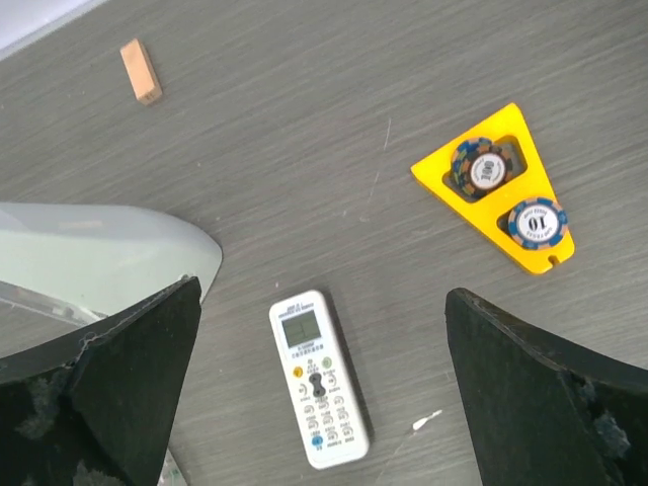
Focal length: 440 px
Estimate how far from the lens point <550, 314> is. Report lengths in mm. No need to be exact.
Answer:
319
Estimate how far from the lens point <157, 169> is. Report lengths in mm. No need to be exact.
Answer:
460
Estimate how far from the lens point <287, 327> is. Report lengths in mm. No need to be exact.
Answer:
356
